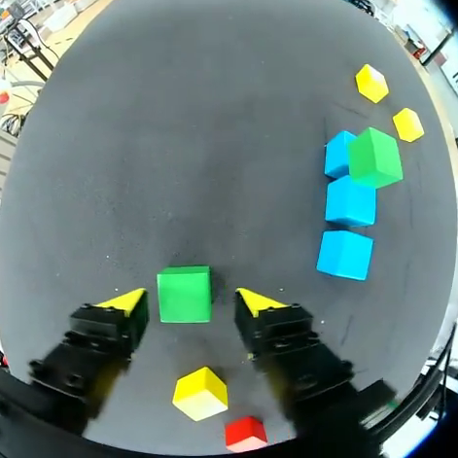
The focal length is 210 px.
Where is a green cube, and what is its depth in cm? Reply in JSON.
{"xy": [185, 295], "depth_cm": 10.7}
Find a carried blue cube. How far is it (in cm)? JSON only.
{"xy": [344, 258], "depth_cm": 10.5}
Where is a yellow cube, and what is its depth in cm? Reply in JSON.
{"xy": [197, 384], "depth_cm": 11.0}
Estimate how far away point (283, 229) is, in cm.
13.8
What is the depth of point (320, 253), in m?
0.132
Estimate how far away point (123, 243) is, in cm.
14.5
